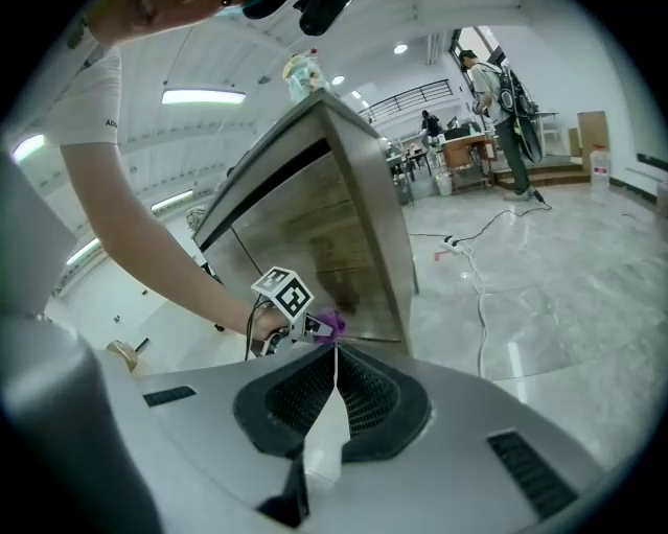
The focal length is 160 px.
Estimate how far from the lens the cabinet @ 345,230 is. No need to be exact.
27 centimeters

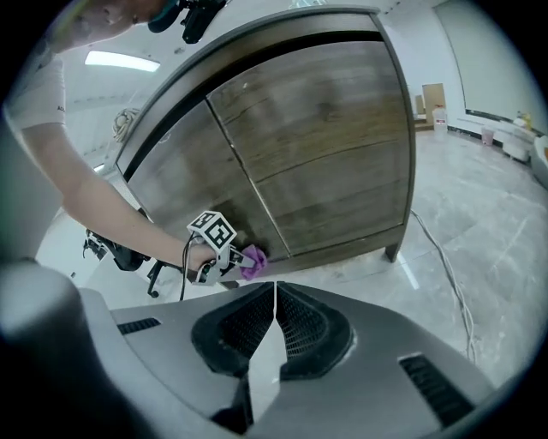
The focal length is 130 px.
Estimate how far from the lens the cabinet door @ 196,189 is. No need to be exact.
28 centimeters

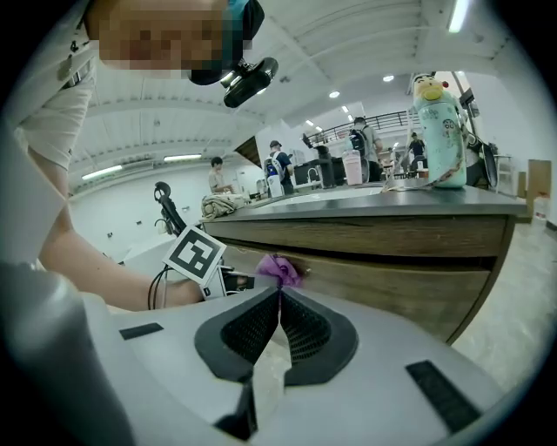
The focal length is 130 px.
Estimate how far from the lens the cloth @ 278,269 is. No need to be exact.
23 centimeters

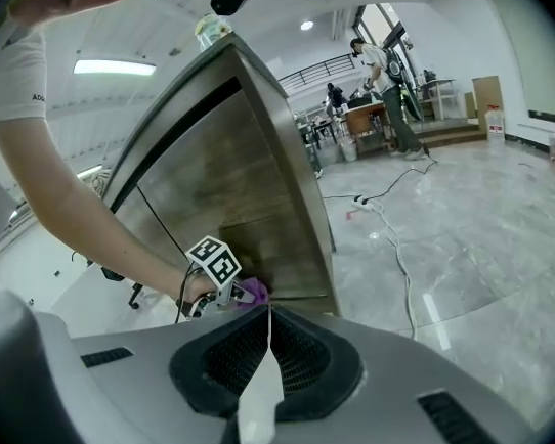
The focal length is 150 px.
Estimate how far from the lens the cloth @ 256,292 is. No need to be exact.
37 centimeters

